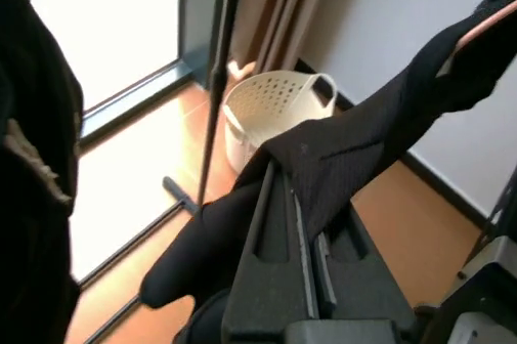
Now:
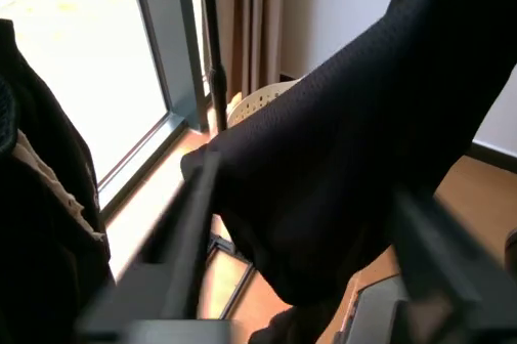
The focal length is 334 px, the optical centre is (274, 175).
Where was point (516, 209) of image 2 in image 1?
[463, 259]
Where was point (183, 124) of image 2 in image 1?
[189, 76]
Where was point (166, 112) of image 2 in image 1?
[176, 58]
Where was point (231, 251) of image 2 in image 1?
[194, 211]
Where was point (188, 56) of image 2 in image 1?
[213, 15]
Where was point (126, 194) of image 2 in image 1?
[114, 126]
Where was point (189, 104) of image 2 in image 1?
[201, 59]
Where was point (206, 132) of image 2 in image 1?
[207, 91]
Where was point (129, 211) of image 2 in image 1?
[112, 144]
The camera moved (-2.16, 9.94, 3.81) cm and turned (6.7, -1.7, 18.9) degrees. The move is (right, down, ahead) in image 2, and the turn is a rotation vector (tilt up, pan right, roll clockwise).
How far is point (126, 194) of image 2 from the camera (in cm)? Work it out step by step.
Same point in image 1: (114, 126)
Lens distortion: small
Without the rotation = (114, 126) rotated by (-6.7, 1.7, -18.9) degrees = (125, 217)
Shift in y = 217 - 194 = 23 px
Pixels from centre = 217 - 175 = 42 px
Depth = (focal length · move down - pixels from centre · move ahead) / shift = (334 · 9.94 - 42 · 3.81) / 23 = (3319.96 - 160.02) / 23 = 3159.94 / 23 = 137.4 cm
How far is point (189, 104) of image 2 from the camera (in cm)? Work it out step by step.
Same point in image 1: (201, 59)
Lens distortion: small
Without the rotation = (201, 59) rotated by (-6.7, 1.7, -18.9) degrees = (187, 128)
Shift in y = 128 - 104 = 24 px
Pixels from centre = 128 - 175 = -47 px
Depth = (focal length · move down - pixels from centre · move ahead) / shift = (334 · 9.94 - (-47) · 3.81) / 24 = (3319.96 - (-179.07)) / 24 = 3499.03 / 24 = 145.8 cm
